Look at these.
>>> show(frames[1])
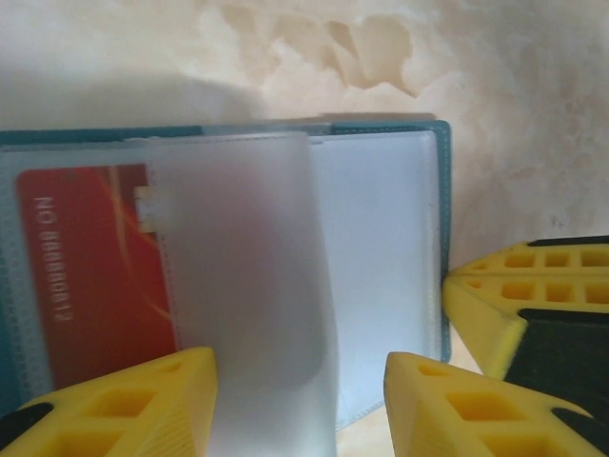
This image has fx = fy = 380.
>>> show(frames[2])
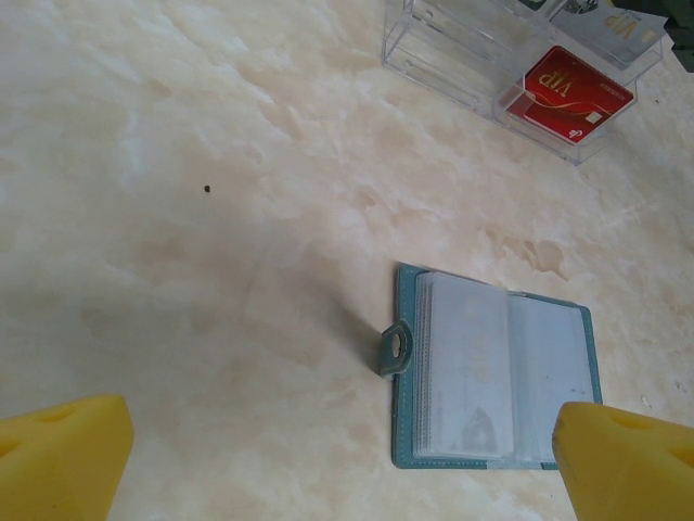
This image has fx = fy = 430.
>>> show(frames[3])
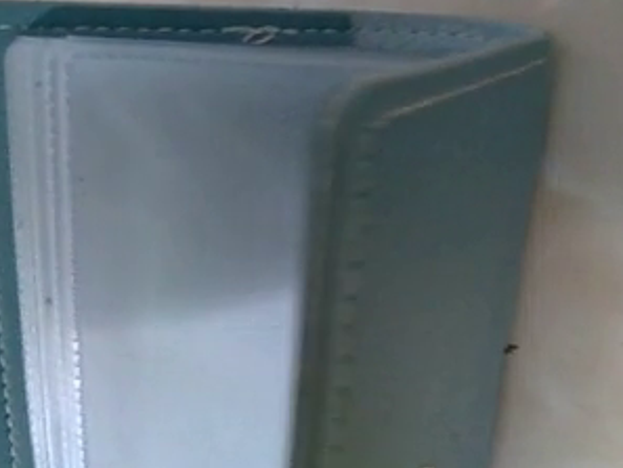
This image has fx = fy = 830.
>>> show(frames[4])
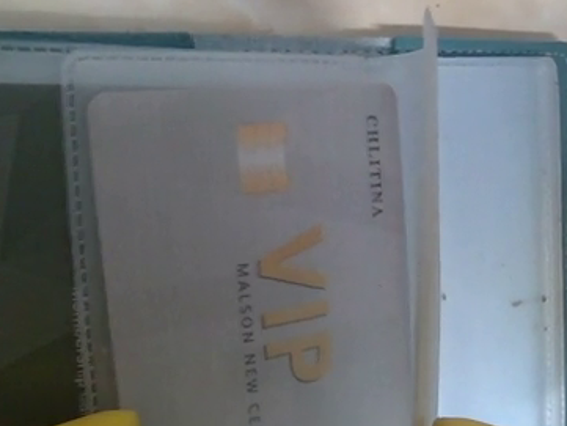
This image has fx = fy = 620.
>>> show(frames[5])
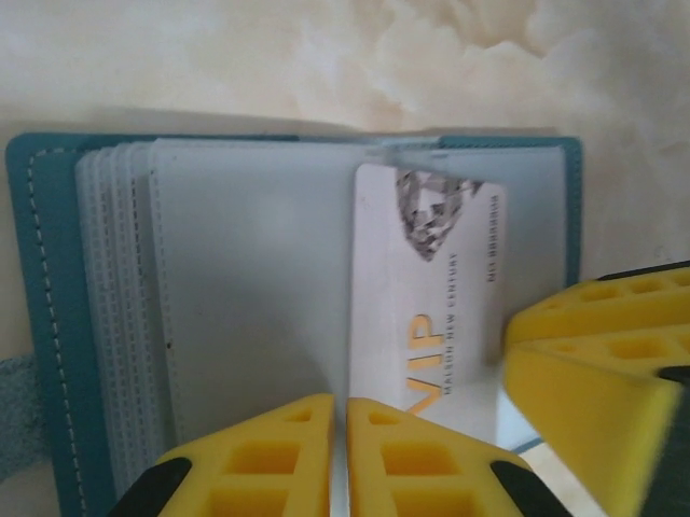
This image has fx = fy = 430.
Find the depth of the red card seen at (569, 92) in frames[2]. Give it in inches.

12.1

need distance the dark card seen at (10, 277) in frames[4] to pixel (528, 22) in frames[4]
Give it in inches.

5.0

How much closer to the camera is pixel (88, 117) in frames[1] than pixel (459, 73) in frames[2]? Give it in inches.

9.2

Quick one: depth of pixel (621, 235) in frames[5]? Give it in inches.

6.6

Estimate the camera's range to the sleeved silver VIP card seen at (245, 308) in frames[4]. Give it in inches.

3.9

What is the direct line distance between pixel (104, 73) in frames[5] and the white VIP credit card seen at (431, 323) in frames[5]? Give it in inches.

3.7

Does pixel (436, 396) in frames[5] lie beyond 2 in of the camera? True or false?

true

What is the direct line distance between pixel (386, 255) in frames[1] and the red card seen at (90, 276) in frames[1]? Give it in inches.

3.7

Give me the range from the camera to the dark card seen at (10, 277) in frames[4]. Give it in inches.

3.3

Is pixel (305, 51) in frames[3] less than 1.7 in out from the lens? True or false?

false

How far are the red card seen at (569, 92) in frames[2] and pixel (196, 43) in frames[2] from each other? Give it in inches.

10.1

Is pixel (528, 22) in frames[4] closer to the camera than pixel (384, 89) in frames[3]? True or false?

false

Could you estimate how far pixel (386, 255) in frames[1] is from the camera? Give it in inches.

5.4

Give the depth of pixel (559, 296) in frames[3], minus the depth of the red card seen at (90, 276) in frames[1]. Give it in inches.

1.7

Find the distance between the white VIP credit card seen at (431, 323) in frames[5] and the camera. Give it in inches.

4.4

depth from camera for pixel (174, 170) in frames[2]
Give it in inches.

7.8

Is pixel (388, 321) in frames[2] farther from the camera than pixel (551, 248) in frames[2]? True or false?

false

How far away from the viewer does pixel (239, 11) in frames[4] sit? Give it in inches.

4.3

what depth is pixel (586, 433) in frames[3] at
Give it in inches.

5.1

